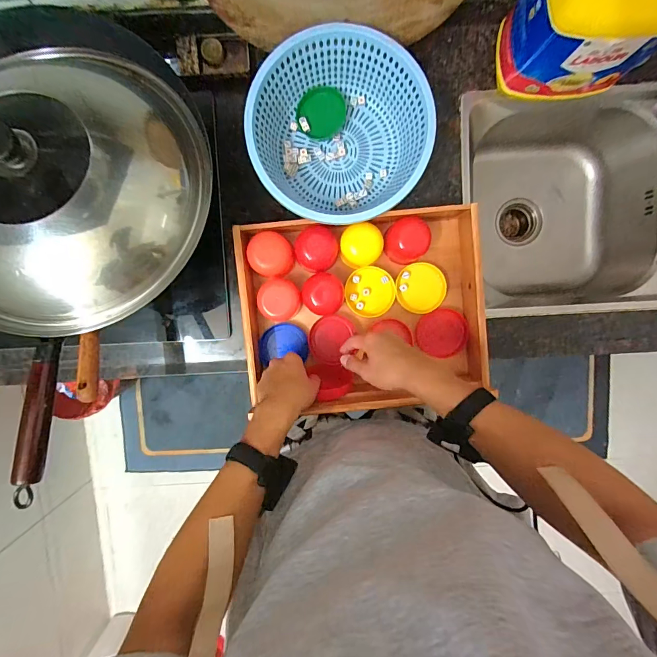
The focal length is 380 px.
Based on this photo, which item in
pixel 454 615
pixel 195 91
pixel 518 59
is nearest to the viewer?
pixel 454 615

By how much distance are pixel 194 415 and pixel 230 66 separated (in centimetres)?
131.0

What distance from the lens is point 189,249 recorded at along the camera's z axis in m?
0.48

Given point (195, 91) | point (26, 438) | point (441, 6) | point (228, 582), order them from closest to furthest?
point (228, 582), point (26, 438), point (441, 6), point (195, 91)

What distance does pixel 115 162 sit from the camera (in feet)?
1.55

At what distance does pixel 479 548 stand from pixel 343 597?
3.79 inches

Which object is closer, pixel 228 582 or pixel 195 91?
pixel 228 582

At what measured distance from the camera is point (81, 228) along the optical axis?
42.3 centimetres

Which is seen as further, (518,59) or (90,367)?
(518,59)

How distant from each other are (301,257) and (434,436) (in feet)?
1.13

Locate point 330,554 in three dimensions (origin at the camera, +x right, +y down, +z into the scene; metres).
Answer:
(0.002, 0.191, 0.317)

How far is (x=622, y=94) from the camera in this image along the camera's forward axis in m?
0.73

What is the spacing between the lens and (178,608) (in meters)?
0.35

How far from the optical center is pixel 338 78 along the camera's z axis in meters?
0.61

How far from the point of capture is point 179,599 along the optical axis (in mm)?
354

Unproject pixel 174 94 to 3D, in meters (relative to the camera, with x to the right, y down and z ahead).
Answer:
(-0.207, -0.315, 0.508)

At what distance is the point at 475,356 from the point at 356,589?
1.574 feet

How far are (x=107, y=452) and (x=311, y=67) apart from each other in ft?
5.17

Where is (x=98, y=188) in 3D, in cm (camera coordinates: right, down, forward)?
(-26.7, -16.2, 43.7)

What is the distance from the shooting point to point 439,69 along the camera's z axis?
652mm

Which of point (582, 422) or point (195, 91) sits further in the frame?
point (582, 422)

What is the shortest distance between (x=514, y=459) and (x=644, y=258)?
61.8 cm

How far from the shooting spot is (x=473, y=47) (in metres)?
0.65
